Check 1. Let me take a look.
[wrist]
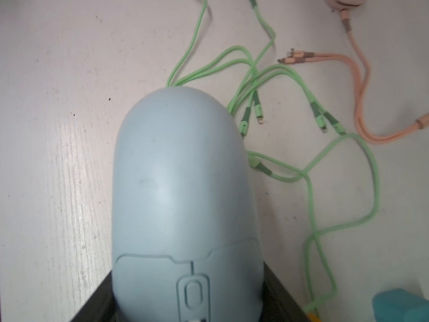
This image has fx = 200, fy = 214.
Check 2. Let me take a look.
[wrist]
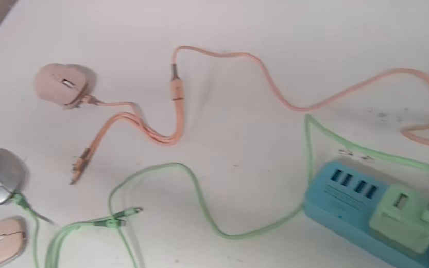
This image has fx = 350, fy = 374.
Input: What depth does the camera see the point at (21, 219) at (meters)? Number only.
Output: 0.424
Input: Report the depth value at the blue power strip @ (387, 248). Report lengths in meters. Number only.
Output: 0.305
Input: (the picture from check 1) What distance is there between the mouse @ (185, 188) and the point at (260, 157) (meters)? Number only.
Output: 0.188
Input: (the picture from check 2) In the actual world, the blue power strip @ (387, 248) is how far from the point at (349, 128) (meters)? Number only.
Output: 0.137
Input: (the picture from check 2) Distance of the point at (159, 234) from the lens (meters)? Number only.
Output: 0.378
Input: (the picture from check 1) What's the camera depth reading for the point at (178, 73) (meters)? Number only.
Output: 0.225
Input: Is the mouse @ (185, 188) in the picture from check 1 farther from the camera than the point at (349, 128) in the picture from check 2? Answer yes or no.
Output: no
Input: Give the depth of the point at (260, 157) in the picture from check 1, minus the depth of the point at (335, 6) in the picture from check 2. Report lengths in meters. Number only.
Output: -0.270
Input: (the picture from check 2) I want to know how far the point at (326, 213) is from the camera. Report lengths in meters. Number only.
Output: 0.327
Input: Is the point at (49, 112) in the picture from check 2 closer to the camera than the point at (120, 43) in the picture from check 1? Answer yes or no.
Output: no
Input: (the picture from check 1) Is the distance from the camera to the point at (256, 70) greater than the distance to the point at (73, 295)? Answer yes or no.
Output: yes
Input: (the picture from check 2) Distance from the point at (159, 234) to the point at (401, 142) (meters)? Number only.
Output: 0.265
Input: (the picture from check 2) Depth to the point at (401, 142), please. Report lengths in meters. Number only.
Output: 0.385
